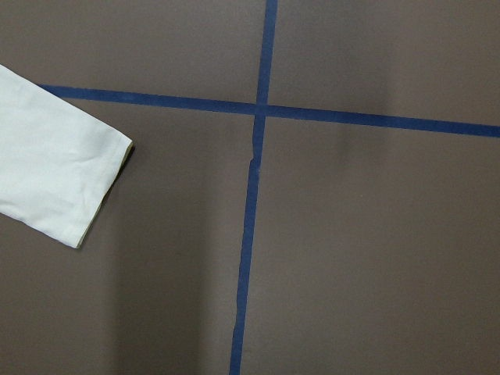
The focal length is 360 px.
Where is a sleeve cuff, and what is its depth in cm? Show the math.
Pixel: (55, 179)
Edges: (8, 216), (68, 103)
Size in the image = sqrt((68 - 8)^2 + (216 - 103)^2) = 128 px
Actual size: about 12.0 cm
Distance = focal length * actual size / size in the image = 360 * 12.0 / 128 = 33.8 cm
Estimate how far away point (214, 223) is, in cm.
33.3
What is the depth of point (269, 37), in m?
0.32
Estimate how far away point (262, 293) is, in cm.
33.6
